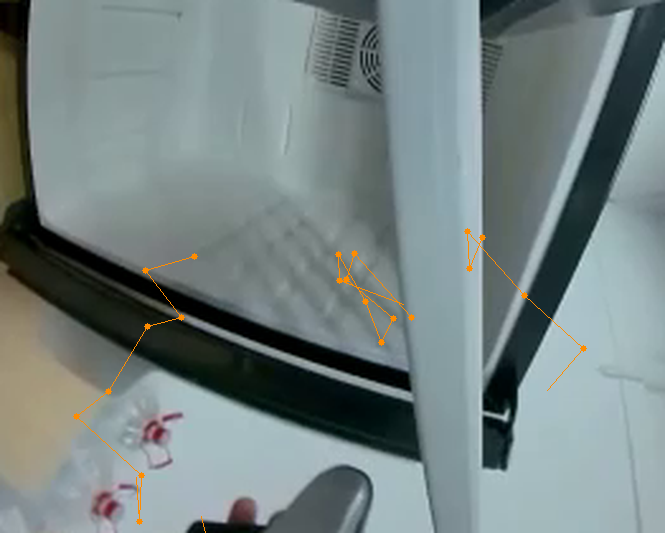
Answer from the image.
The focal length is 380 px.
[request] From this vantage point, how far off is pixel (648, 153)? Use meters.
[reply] about 2.19 m
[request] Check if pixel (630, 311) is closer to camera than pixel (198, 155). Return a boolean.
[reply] false
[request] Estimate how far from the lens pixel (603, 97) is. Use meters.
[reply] about 0.14 m
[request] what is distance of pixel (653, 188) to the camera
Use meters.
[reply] about 2.34 m
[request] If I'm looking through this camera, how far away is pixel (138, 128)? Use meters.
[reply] about 0.41 m
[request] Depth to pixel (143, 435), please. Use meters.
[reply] about 1.21 m
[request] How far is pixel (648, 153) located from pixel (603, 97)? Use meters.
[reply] about 3.16 m
